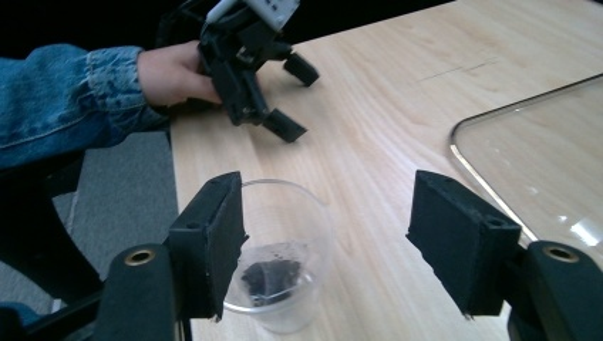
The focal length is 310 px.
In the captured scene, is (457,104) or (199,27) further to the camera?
(457,104)

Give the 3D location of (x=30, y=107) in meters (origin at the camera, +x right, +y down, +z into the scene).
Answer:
(-0.237, -0.055, 0.269)

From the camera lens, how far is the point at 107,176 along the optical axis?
1.238 metres

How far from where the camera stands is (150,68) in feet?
0.944

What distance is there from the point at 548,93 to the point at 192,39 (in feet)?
1.236

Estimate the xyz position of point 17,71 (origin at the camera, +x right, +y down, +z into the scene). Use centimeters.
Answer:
(-24.5, -8.5, 26.6)

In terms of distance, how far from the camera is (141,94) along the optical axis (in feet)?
0.943

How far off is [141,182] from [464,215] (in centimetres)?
130.9

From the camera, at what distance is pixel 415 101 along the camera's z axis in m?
0.339

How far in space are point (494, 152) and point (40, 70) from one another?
1.361 ft

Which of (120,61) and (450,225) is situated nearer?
(450,225)

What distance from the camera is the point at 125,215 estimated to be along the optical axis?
3.645 ft

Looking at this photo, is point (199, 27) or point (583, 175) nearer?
point (583, 175)

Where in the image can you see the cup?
[285,272]

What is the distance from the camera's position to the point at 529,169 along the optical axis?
0.877ft

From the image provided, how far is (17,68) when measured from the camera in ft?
0.878

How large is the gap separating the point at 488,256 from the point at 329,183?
0.689 ft

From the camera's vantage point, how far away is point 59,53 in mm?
281
